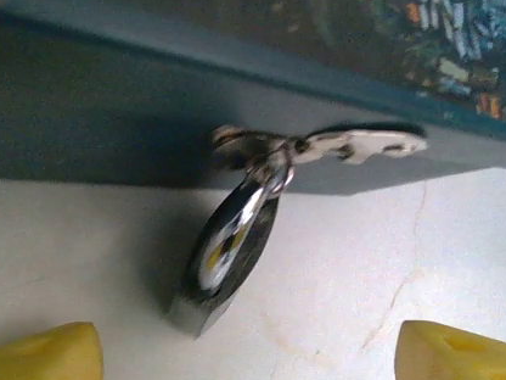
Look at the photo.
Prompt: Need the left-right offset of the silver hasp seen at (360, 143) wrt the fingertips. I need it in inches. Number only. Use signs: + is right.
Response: +0.6

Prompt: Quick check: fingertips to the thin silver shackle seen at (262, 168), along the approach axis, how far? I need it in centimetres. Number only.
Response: 0.6

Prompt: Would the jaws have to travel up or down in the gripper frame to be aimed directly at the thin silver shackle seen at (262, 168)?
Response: up

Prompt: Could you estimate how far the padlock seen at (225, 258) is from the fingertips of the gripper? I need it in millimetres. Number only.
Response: 22

